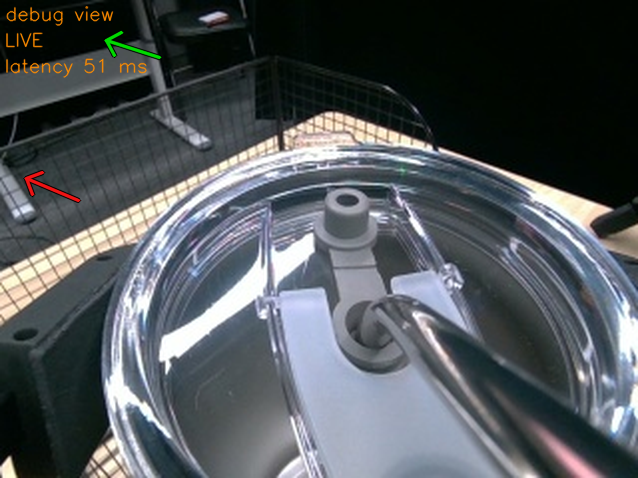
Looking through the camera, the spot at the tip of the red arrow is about 1.77m away.
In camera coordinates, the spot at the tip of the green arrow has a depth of 1.86m.
